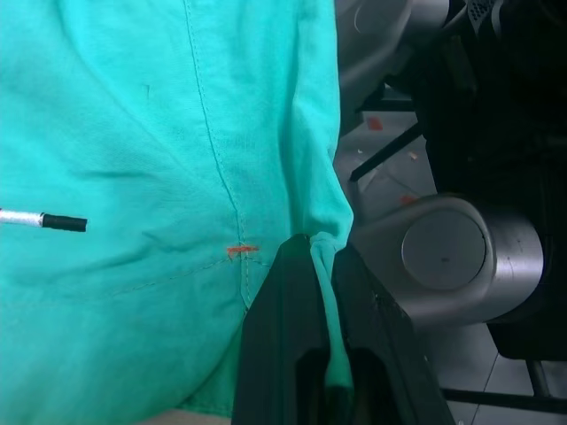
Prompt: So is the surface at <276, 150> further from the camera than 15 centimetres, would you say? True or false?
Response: false

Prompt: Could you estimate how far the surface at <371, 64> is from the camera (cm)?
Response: The camera is 35.2 centimetres from the surface at <371, 64>.

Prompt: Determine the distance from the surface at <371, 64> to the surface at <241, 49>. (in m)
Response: Just about 0.278 metres.

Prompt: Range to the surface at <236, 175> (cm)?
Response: Close to 10.7 centimetres.

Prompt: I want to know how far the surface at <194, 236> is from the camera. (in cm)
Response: 9.9 centimetres, roughly.

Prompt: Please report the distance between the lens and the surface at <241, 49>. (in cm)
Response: The depth is 11.4 centimetres.

